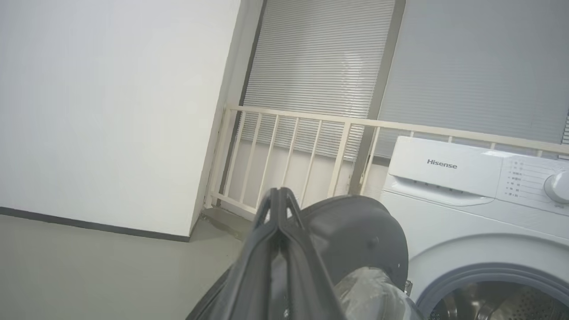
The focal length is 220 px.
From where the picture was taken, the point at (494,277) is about 0.358 meters away.
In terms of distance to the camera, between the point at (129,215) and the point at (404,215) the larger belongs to the point at (129,215).
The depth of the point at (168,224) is 1.240 meters.
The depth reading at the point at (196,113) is 1.247 meters.
